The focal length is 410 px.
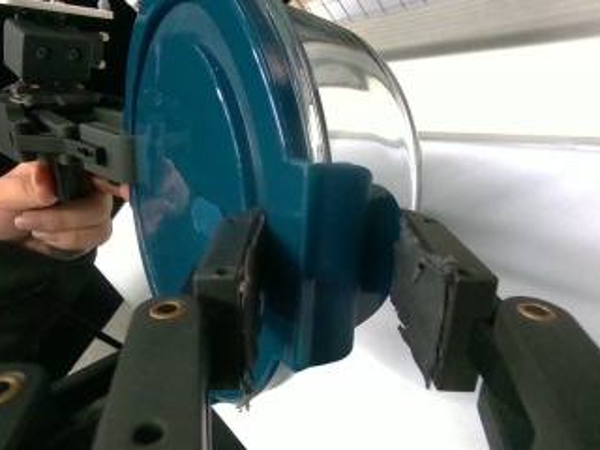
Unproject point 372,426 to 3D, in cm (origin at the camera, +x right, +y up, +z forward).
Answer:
(3.9, -11.0, 22.3)

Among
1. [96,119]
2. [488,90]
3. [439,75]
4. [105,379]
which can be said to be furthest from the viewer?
[439,75]

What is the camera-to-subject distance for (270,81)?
85mm

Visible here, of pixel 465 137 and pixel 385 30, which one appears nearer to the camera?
pixel 465 137

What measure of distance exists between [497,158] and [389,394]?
162mm

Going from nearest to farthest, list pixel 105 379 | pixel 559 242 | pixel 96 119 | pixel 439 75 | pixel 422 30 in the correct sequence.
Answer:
pixel 105 379
pixel 559 242
pixel 96 119
pixel 439 75
pixel 422 30

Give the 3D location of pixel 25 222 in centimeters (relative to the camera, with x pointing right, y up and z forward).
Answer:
(-17.9, 0.2, 25.8)

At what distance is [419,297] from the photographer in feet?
0.279

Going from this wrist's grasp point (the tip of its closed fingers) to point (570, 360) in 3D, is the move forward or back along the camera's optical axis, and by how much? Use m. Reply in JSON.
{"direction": "back", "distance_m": 0.055}

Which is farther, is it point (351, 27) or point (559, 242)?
point (351, 27)

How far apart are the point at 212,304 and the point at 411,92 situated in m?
0.311

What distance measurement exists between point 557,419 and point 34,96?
0.908ft

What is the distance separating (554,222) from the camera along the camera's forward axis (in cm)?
22.3

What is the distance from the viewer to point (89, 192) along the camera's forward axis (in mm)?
271

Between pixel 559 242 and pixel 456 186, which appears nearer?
pixel 559 242

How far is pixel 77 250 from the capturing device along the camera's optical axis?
0.939 feet

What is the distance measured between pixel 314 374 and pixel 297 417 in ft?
0.091

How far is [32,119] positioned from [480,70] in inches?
11.65

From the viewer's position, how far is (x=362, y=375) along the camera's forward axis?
0.794 ft

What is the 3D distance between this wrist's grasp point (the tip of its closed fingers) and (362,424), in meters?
0.157

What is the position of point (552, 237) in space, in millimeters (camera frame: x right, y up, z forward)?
(134, -6, 220)

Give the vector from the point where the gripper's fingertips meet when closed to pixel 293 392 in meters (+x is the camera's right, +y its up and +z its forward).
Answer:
(-0.009, -0.103, 0.152)

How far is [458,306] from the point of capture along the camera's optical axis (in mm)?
72

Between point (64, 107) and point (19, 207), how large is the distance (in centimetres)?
7.5

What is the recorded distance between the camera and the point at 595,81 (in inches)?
9.42

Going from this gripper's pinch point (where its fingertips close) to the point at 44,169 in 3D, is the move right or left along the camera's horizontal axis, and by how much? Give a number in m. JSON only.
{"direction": "left", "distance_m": 0.155}

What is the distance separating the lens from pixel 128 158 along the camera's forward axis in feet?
0.631
